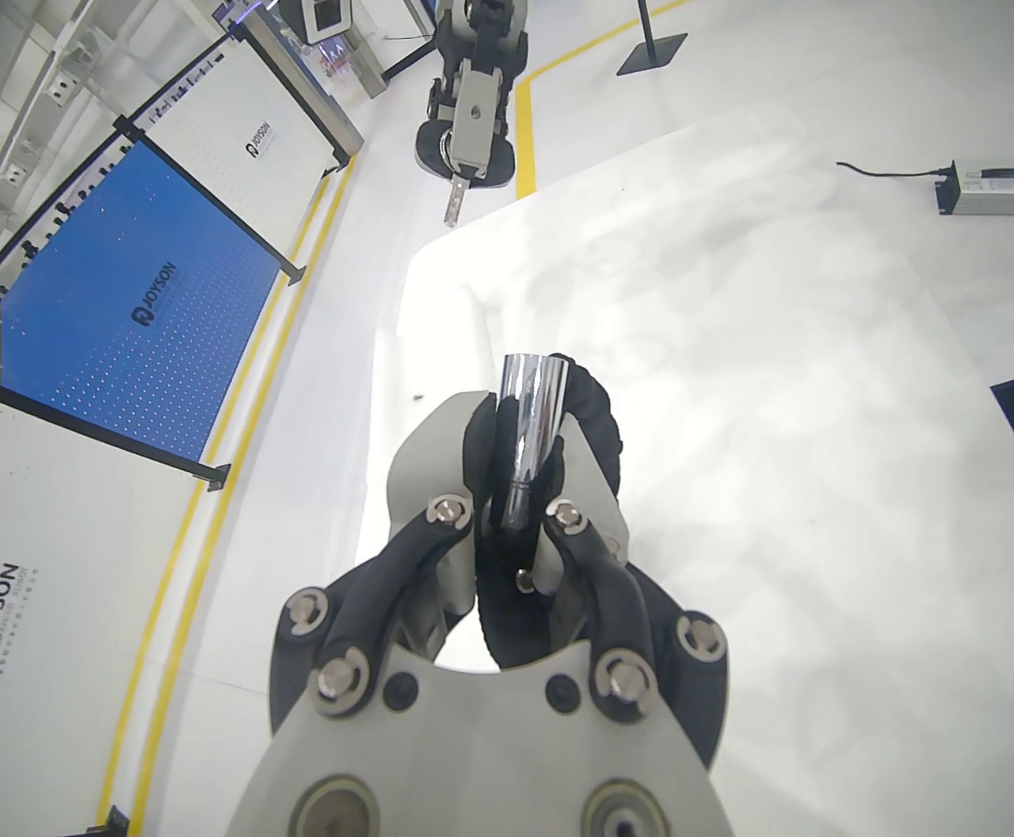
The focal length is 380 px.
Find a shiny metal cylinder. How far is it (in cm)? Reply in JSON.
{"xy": [529, 414], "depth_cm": 10.8}
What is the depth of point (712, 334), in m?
0.37
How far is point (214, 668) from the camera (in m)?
1.35
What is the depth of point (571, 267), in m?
0.50
